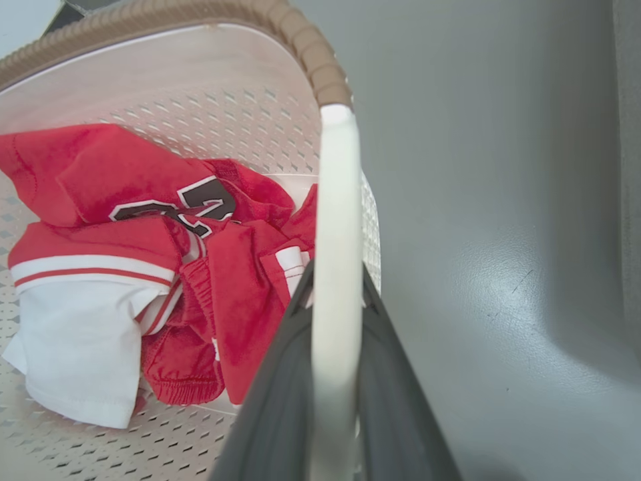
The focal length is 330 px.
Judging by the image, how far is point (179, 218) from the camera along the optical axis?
22.7 centimetres

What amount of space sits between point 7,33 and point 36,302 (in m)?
0.82

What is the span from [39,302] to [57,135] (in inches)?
4.09

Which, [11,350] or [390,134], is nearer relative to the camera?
[11,350]

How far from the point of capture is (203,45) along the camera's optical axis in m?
0.13

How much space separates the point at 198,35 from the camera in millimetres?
128

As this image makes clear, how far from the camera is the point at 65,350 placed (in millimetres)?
202

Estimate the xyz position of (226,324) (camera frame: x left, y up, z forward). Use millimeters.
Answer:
(57, -51, 199)

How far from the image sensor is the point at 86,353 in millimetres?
203

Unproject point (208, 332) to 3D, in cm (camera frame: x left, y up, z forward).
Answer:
(7.5, -6.2, 21.9)

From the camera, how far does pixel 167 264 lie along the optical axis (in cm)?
20.7

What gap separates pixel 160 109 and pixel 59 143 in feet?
0.23

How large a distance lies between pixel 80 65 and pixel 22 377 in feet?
0.70

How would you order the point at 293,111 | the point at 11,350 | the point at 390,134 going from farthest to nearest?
1. the point at 390,134
2. the point at 11,350
3. the point at 293,111

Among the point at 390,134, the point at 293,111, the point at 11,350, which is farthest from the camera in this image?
the point at 390,134

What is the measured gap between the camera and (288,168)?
226mm

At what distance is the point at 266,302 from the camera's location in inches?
8.27

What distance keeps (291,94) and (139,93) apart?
0.281 feet

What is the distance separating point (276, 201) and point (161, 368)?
0.14 m

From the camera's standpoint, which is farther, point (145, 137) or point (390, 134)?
point (390, 134)

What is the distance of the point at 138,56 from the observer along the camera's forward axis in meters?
0.14

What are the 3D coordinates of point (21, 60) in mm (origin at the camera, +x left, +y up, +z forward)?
(143, 86, 149)

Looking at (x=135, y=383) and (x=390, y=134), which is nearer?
(x=135, y=383)
